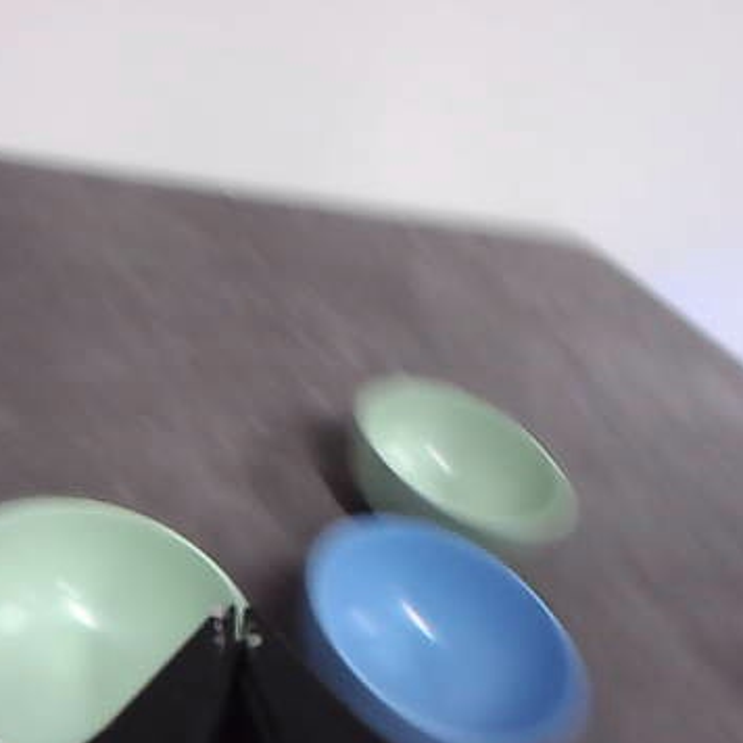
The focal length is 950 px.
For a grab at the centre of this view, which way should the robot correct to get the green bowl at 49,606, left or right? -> left
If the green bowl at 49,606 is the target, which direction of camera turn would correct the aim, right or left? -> left
